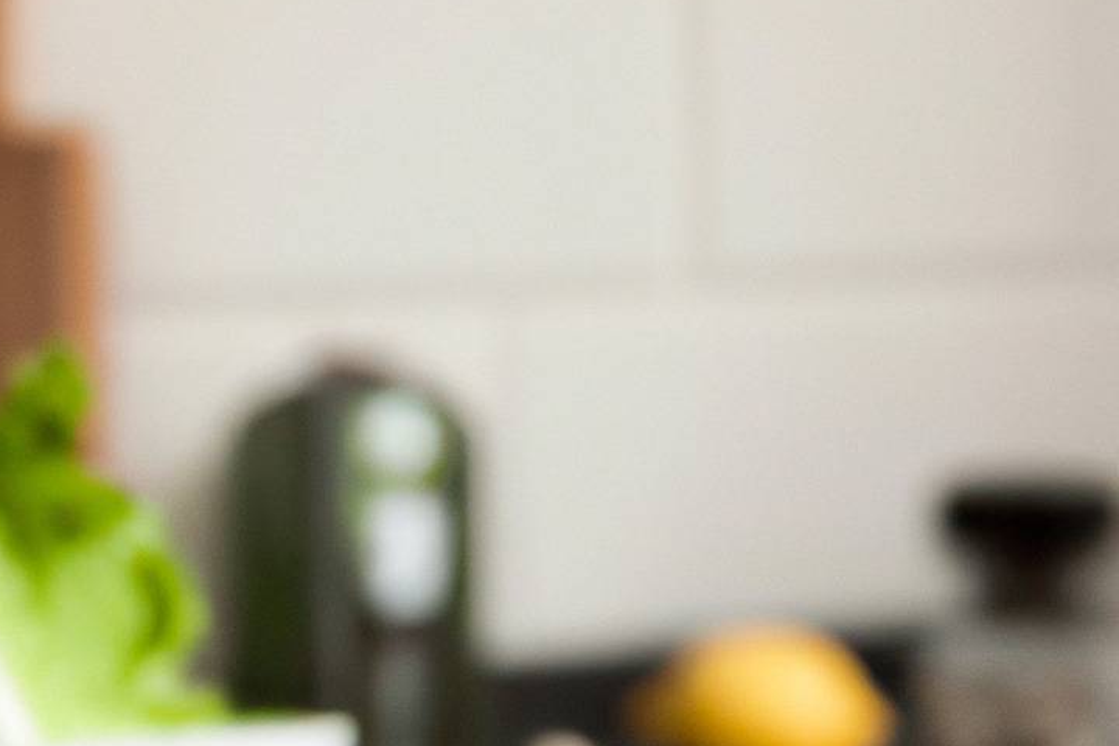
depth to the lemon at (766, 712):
1189 millimetres
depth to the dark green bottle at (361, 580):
1239 millimetres
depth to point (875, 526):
1401 millimetres
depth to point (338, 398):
1234 millimetres
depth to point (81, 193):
1327 millimetres
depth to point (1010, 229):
1398 millimetres
